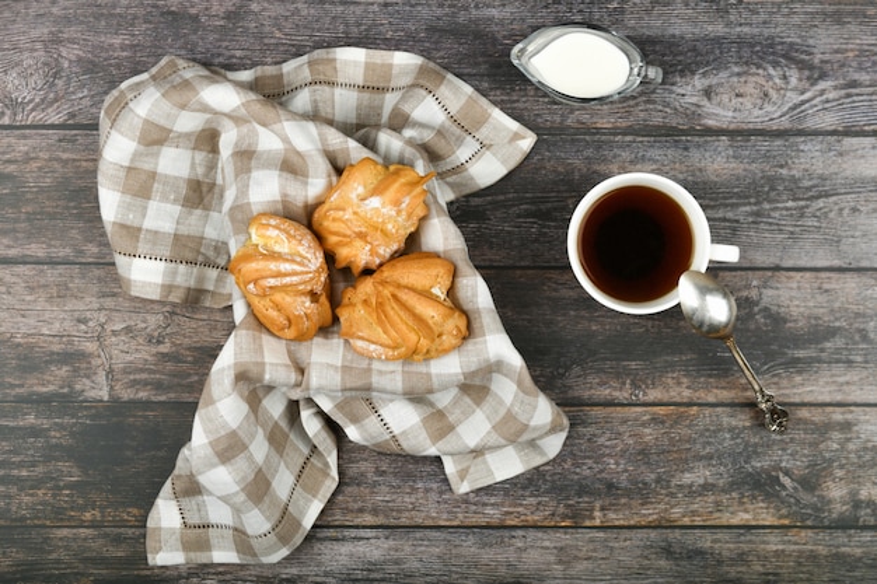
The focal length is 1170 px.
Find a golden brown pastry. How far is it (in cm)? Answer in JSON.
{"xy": [404, 310], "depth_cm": 69.6}
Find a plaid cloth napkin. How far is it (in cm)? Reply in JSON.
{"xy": [262, 376], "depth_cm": 71.7}
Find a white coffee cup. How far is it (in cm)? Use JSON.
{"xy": [639, 242], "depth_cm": 73.6}
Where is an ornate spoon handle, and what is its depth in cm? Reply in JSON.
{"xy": [761, 394], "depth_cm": 75.0}
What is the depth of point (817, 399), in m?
0.773
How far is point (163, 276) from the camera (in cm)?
76.0
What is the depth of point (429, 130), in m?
0.763
